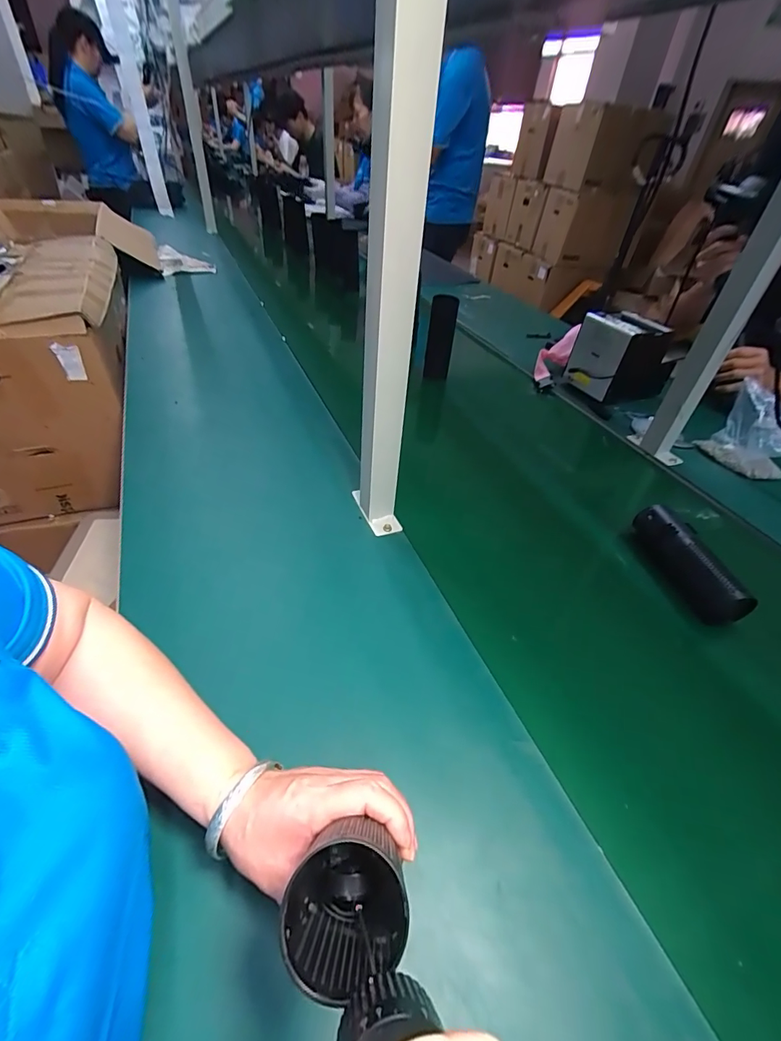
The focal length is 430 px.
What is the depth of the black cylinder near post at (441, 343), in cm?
93.3
